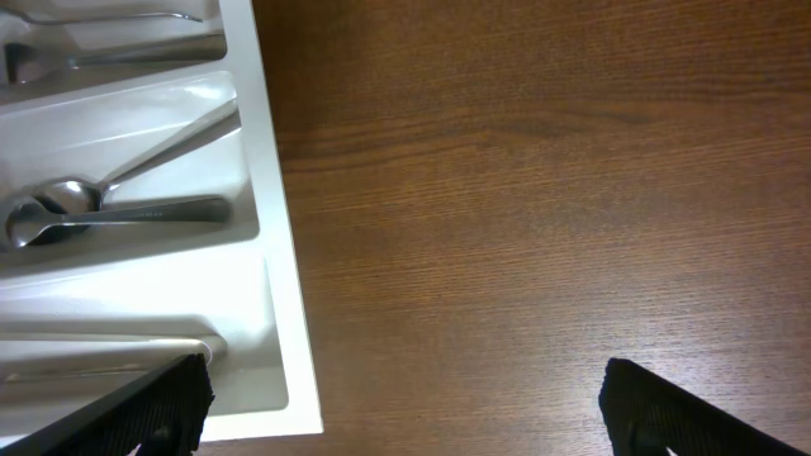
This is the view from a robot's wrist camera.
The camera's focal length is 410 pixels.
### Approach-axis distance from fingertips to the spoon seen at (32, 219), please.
Something like 19.9 cm.

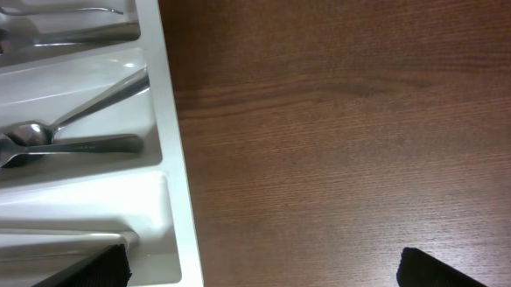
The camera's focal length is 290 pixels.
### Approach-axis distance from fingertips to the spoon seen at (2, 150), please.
Something like 20.0 cm.

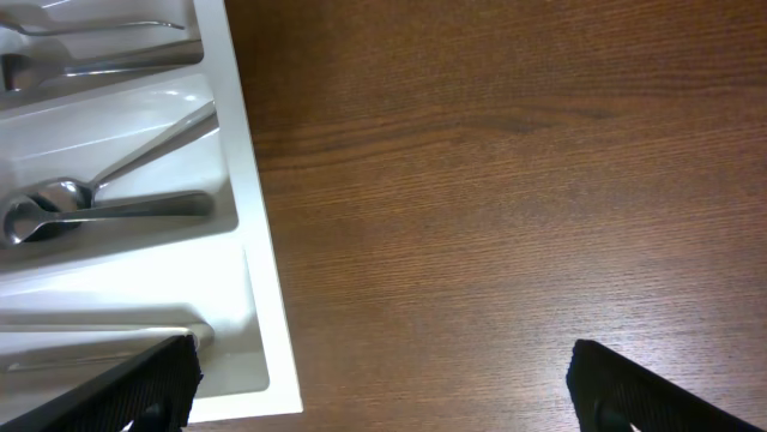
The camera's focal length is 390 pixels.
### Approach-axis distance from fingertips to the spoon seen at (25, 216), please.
Something like 19.6 cm.

